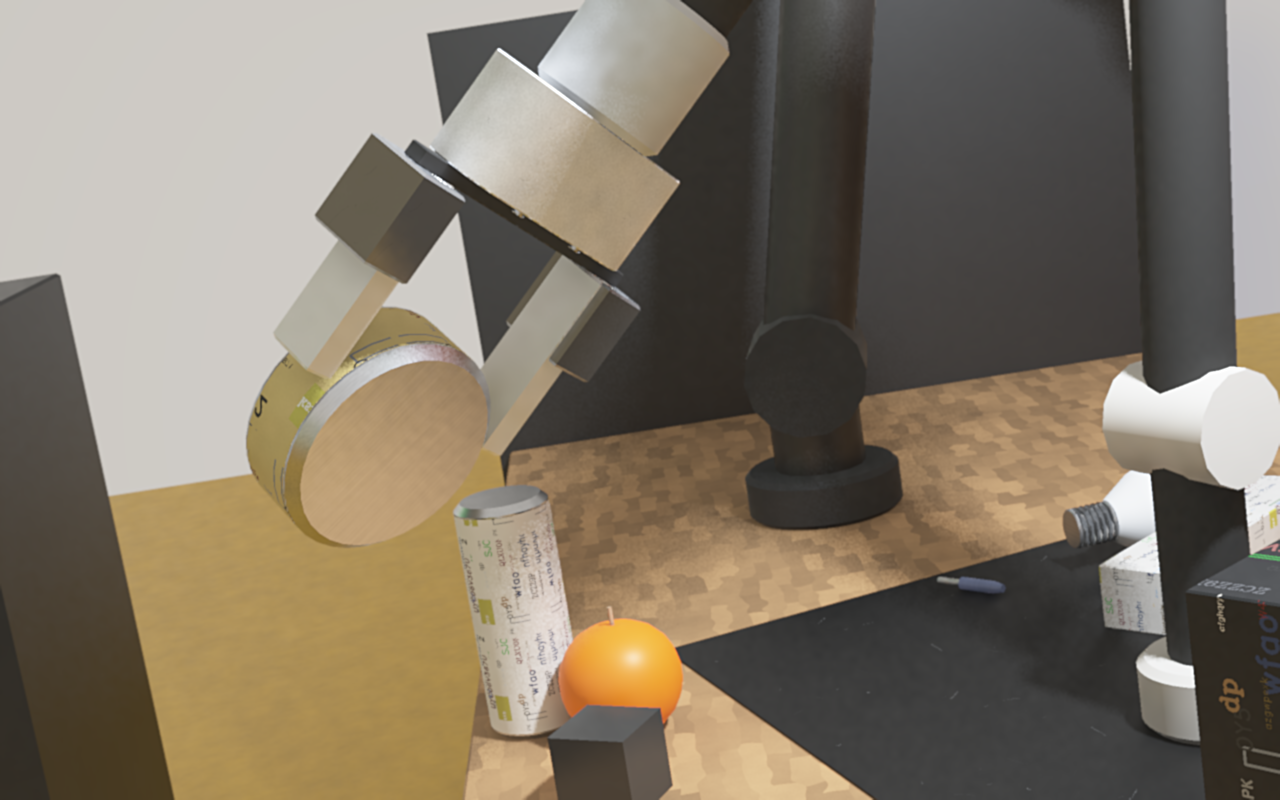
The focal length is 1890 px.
Need to know if the surface at 1277,487 is further from the camera than the cube located at 611,754. Answer: yes
At what distance from the camera does the plug located at 974,584 appear? Answer: approx. 1165 mm
Need the closer of the can located at 516,606 and the surface at 565,581 to the camera. Answer: the can located at 516,606
